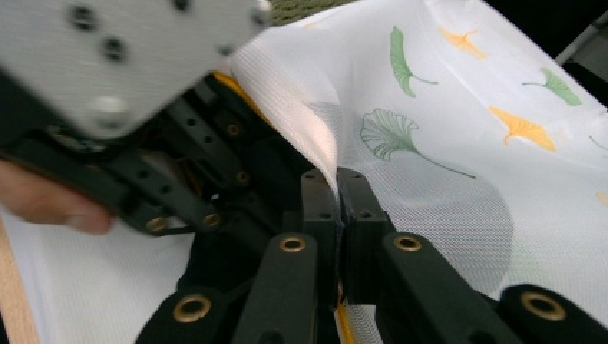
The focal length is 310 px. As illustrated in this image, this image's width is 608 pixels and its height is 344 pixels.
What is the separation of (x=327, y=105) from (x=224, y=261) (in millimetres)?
89

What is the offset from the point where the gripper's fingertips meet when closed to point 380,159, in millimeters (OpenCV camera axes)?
(48, -15, 117)

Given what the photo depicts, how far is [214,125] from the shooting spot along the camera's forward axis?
148 mm

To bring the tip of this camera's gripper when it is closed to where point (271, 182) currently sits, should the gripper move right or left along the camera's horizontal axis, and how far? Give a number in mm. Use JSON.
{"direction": "left", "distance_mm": 24}

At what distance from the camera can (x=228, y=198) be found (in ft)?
0.481

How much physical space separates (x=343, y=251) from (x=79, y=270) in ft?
0.505

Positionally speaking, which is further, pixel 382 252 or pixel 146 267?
pixel 146 267

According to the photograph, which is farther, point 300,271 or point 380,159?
point 380,159

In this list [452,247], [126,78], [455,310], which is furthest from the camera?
[452,247]

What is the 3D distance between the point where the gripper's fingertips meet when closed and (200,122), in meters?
0.062

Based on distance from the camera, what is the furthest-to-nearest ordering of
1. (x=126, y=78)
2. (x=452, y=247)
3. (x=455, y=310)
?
(x=452, y=247)
(x=126, y=78)
(x=455, y=310)

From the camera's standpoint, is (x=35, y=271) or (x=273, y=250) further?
(x=35, y=271)

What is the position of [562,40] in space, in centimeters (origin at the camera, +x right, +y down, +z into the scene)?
(117.8, -59.5, 140.6)

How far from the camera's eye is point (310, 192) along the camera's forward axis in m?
0.093

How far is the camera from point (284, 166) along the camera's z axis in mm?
151

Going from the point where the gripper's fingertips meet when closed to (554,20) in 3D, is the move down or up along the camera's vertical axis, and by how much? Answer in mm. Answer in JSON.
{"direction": "up", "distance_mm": 692}

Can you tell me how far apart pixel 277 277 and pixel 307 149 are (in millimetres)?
66

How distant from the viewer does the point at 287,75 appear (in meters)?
0.142

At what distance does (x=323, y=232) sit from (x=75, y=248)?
0.159 metres

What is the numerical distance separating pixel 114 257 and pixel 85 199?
0.210 ft

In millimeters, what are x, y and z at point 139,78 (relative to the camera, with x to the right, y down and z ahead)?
(-43, -25, 82)

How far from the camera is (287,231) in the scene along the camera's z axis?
85 millimetres

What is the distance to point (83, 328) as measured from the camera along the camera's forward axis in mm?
151

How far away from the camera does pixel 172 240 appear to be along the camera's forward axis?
0.595 ft

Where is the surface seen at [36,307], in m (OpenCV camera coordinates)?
(-0.130, 0.066, 0.152)

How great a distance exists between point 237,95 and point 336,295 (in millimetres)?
104

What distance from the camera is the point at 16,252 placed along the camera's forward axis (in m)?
0.162
